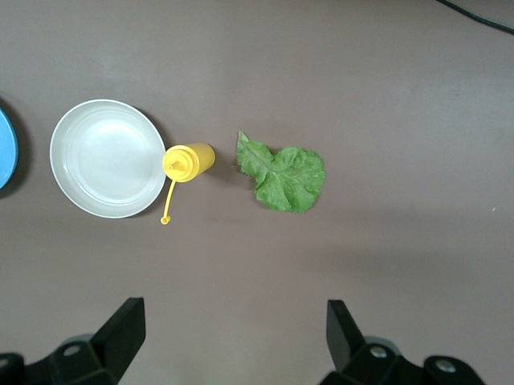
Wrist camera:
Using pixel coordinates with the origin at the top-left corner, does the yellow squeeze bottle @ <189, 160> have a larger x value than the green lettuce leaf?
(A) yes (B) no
(B) no

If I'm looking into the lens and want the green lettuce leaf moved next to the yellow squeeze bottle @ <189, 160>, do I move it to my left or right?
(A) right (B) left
(A) right

